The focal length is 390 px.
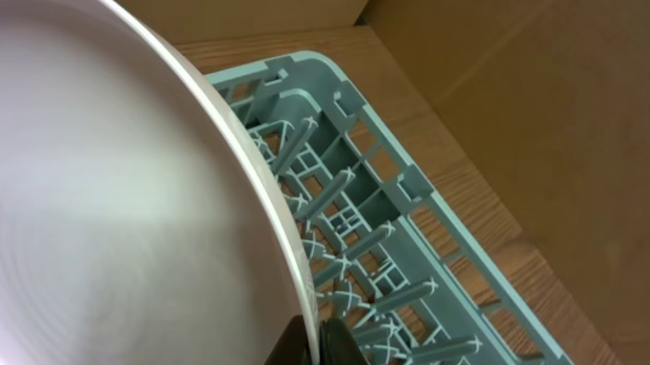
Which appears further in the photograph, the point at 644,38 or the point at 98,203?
the point at 644,38

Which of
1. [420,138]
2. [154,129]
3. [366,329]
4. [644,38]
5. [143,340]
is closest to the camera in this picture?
[154,129]

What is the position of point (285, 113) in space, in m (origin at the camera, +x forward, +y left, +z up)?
(0.374, 0.037, 0.065)

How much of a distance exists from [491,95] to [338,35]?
0.716 ft

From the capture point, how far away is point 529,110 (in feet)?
1.530

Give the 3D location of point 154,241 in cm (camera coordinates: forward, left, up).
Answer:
(12.0, 5.3, -1.8)

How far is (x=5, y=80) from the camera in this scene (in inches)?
4.43

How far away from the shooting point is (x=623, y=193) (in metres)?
0.419

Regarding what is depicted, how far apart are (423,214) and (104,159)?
0.304 m

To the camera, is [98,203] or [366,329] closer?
[98,203]

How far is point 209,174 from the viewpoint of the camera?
0.354 feet

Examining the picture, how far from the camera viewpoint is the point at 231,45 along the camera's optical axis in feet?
1.487

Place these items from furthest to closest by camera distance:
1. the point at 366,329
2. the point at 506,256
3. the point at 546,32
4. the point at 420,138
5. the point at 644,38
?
the point at 420,138 → the point at 506,256 → the point at 546,32 → the point at 644,38 → the point at 366,329

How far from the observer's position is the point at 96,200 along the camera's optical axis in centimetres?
12.0

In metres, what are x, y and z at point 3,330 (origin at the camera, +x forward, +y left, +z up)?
(0.138, 0.118, -0.054)

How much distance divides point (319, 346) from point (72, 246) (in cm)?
9.7

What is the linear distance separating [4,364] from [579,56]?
0.510 meters

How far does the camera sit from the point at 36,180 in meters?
0.122

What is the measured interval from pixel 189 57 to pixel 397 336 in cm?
34.5

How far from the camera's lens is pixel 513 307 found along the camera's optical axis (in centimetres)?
30.0

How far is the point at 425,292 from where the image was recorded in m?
0.287

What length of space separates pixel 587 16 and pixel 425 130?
0.206 meters

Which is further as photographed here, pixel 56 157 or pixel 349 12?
pixel 349 12
